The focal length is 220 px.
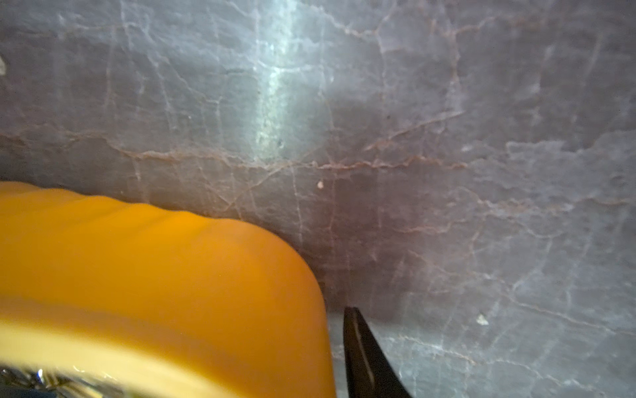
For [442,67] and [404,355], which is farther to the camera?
[404,355]

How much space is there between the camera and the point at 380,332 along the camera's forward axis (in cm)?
10.7

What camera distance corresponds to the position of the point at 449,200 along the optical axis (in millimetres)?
89

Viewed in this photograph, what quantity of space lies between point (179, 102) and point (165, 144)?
0.054ft

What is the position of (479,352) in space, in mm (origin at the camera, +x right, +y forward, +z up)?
(80, 107, -70)

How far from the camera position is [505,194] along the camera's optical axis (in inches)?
3.43

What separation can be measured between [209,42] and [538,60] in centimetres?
11.3

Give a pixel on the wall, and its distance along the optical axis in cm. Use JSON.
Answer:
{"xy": [179, 143], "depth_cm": 8.8}

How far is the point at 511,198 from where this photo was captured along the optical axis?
88 millimetres

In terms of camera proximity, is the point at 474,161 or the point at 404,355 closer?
the point at 474,161

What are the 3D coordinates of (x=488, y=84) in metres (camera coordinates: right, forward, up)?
(0.061, 0.078, 0.036)

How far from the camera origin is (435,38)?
2.95 inches

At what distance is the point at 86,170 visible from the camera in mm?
92

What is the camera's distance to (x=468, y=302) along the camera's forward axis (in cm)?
10.0

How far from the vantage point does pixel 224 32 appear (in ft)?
0.25

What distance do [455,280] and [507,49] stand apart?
8.3 centimetres

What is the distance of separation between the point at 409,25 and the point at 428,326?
11.6 centimetres
